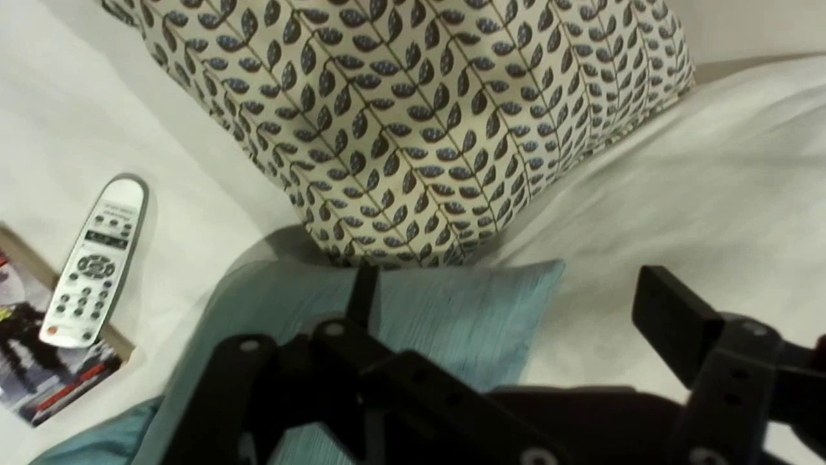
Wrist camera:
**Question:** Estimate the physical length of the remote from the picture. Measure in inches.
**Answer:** 7.0 inches.

